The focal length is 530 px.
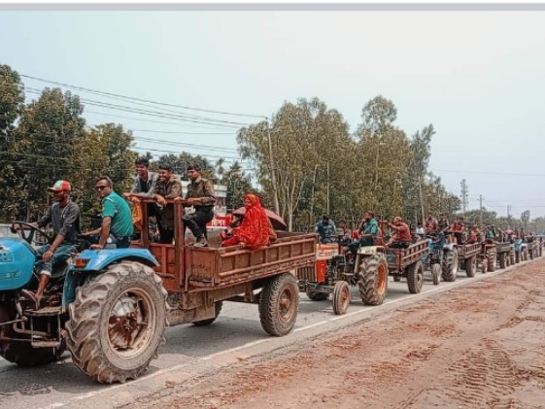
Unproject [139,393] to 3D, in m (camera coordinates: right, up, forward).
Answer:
(-1.34, -1.90, 5.27)

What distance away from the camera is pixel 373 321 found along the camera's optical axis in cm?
972

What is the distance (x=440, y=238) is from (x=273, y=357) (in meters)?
12.2

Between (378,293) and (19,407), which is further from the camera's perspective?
(378,293)

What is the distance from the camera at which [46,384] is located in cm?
556

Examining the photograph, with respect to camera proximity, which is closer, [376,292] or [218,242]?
[218,242]

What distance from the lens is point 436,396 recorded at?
216 inches

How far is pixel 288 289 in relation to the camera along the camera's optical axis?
8.57 metres

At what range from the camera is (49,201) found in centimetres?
2641

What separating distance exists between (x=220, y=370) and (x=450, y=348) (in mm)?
3425

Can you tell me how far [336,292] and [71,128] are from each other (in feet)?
66.2

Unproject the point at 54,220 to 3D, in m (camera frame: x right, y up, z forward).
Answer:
(-2.45, -0.18, 5.88)

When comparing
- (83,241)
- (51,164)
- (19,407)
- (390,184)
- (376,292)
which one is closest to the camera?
(19,407)

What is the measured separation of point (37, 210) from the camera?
2628cm

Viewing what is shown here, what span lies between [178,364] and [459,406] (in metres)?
3.22

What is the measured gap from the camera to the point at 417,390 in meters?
5.68

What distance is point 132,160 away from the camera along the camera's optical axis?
1185 inches

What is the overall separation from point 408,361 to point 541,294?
9378 millimetres

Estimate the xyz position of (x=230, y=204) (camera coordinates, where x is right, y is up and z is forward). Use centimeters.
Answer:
(-372, 0, 4693)

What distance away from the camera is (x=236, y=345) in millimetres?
7611

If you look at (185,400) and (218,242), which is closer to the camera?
(185,400)

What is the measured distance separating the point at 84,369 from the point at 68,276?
38.6 inches

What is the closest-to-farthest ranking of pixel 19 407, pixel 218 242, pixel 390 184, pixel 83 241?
1. pixel 19 407
2. pixel 83 241
3. pixel 218 242
4. pixel 390 184
